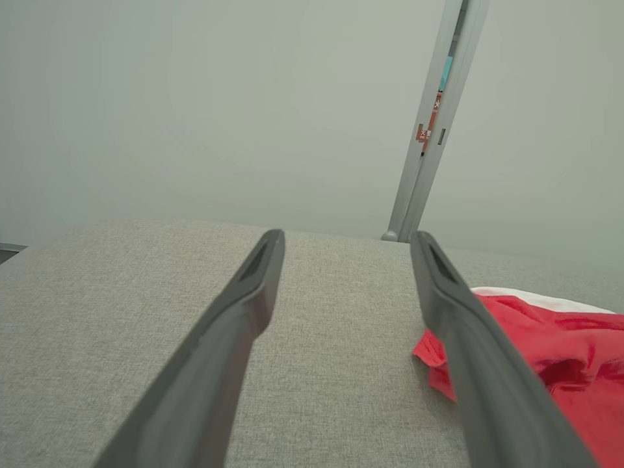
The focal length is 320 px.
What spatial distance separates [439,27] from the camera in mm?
565

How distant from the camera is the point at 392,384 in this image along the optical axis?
0.784 feet

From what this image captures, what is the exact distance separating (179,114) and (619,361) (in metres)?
0.742

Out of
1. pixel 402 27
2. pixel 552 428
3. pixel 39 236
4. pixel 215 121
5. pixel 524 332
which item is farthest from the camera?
pixel 39 236

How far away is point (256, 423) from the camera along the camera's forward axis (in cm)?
20.7

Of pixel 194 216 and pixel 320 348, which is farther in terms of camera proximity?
pixel 194 216

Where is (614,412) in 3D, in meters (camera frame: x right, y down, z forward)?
(0.200, 0.119, 0.191)

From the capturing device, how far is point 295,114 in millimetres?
649

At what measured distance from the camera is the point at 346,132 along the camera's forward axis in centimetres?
66.2

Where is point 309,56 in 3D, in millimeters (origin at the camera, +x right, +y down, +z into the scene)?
(-4, -341, 598)

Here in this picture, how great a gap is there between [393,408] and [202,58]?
65.4cm

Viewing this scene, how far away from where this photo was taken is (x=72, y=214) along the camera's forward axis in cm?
76.9

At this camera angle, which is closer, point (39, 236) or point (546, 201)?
point (546, 201)

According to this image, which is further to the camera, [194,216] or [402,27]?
[194,216]

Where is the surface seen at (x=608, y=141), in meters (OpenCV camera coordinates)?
(0.669, -0.209, 0.644)

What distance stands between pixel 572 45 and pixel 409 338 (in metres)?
0.692

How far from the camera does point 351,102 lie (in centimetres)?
63.4

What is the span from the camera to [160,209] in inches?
29.82

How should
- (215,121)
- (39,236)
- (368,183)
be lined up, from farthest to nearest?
1. (39,236)
2. (368,183)
3. (215,121)

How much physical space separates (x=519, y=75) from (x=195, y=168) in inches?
27.63

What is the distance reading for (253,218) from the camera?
0.764m

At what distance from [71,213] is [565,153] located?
1.144m

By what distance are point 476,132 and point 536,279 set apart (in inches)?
14.83
